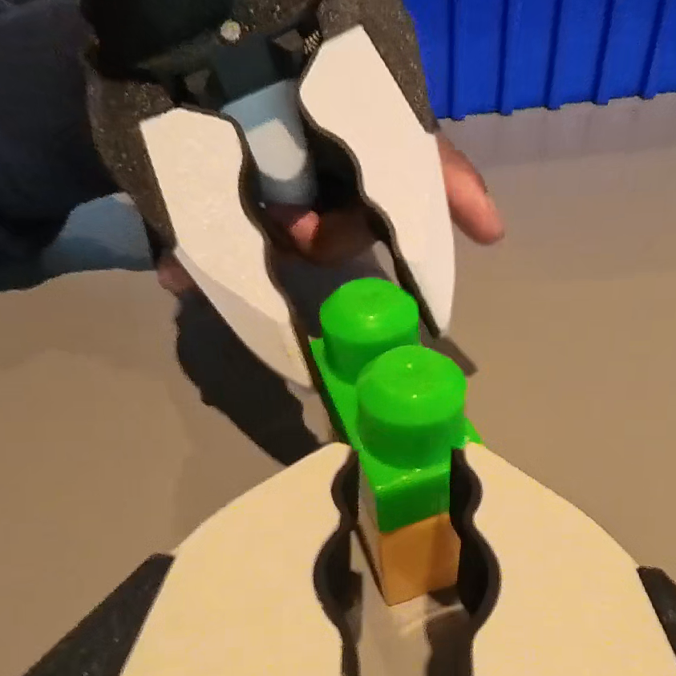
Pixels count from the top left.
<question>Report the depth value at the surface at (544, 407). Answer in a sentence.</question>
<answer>The range from the camera to the surface at (544, 407) is 24.6 centimeters.</answer>
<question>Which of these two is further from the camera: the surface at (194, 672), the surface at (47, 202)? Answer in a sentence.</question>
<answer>Looking at the surface at (194, 672) and the surface at (47, 202), the one further back is the surface at (47, 202).</answer>
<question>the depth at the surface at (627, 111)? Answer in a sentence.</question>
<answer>Looking through the camera, the surface at (627, 111) is about 44.8 centimeters away.</answer>
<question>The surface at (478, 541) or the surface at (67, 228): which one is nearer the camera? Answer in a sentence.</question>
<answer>Looking at the surface at (478, 541) and the surface at (67, 228), the camera sits closer to the surface at (478, 541).</answer>
